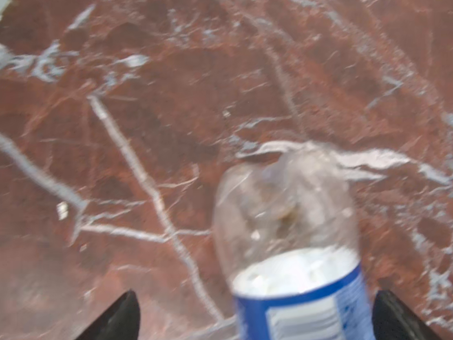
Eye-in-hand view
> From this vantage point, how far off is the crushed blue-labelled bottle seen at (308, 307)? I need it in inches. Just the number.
3.8
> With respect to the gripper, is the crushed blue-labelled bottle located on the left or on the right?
right
